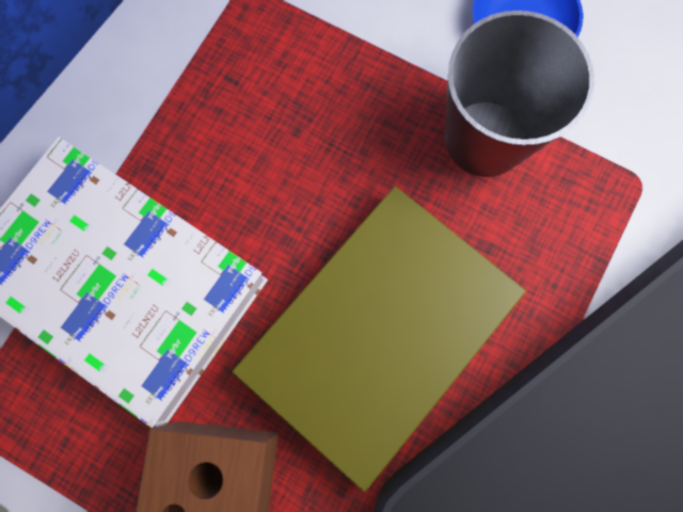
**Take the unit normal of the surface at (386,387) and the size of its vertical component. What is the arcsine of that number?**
90°.

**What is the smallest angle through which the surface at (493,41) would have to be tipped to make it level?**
82°.

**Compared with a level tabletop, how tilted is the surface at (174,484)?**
0°.

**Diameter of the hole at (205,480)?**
0.8 inches.

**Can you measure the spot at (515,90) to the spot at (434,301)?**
6.9 inches.

